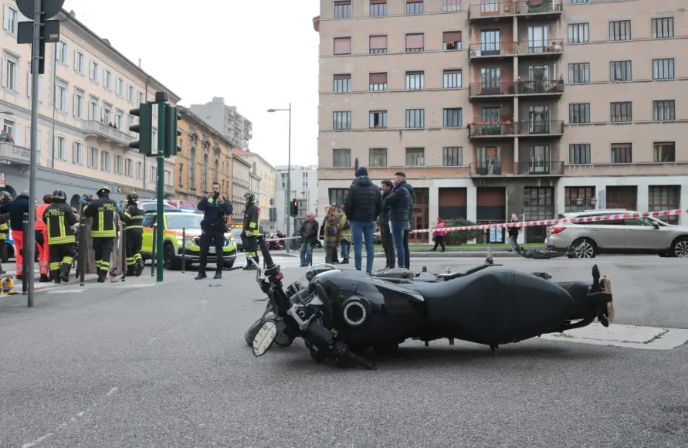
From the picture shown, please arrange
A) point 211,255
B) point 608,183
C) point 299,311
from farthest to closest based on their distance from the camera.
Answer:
1. point 608,183
2. point 211,255
3. point 299,311

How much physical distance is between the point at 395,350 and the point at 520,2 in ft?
146

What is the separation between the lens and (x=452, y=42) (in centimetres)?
4506

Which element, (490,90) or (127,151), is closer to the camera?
(490,90)

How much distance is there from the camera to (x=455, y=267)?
1442cm

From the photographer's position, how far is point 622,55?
42.8m

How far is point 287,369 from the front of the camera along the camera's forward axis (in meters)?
4.25

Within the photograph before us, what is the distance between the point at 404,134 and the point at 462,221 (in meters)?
10.2

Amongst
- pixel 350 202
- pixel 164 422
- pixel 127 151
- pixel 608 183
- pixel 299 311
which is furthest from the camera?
pixel 127 151

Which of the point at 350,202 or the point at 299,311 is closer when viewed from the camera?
the point at 299,311

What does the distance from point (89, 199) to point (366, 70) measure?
3461 centimetres

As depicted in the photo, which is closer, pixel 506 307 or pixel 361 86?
pixel 506 307

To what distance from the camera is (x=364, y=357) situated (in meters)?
4.51

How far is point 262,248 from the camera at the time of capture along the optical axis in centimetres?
445

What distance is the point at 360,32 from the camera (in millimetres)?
45812

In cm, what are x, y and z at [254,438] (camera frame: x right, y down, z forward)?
(-41, 97, 287)

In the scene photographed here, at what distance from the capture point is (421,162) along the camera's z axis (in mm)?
45094

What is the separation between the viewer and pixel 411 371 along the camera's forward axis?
163 inches

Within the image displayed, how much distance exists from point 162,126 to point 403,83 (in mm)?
35950

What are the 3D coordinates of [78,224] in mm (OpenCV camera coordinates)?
(-6023, 9, 14305)

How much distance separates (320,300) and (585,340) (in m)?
2.41

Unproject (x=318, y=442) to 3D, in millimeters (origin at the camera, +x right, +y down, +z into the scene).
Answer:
(-113, 969, 2801)

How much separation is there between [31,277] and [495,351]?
20.6 feet
